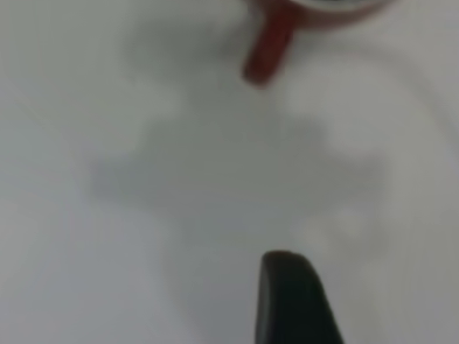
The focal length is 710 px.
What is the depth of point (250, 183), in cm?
41.2
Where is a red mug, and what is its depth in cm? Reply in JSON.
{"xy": [290, 9], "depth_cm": 32.9}
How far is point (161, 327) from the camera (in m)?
0.430
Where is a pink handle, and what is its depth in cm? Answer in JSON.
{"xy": [271, 44], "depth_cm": 34.2}
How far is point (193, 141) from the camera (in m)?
0.416
